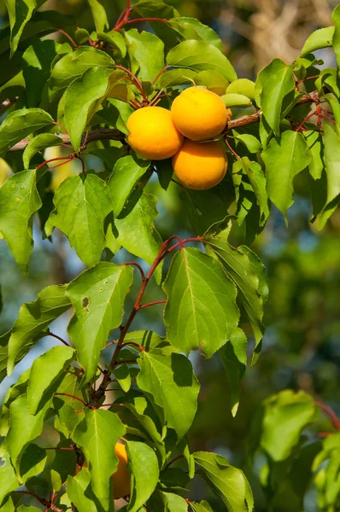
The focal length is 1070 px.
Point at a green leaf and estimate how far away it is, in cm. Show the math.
Position in the image: (245, 282)
Edge pixels: (221, 238), (259, 351)
Size in the image = sqrt((259 - 221)^2 + (351 - 238)^2) = 119 px
Actual size: about 8.1 cm
Depth = focal length * actual size / size in the image = 1070 * 8.1 / 119 = 72.8 cm
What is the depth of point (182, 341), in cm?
70.9
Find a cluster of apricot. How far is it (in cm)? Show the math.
Position in the image: (184, 136)
Edge pixels: (137, 109), (226, 161)
Size in the image = sqrt((226 - 137)^2 + (161 - 109)^2) = 103 px
Actual size: about 7.3 cm
Depth = focal length * actual size / size in the image = 1070 * 7.3 / 103 = 75.8 cm
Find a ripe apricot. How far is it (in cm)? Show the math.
Position in the image: (121, 473)
Edge pixels: (120, 443), (121, 497)
Size in the image = sqrt((121 - 120)^2 + (497 - 443)^2) = 54 px
Actual size: about 3.7 cm
Depth = focal length * actual size / size in the image = 1070 * 3.7 / 54 = 73.3 cm
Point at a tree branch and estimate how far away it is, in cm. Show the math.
Position in the image: (121, 136)
Edge pixels: (8, 149), (316, 101)
Size in the image = sqrt((316 - 8)^2 + (149 - 101)^2) = 312 px
Actual size: about 23.5 cm
Depth = focal length * actual size / size in the image = 1070 * 23.5 / 312 = 80.6 cm
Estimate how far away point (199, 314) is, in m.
0.713
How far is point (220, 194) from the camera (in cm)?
85.8
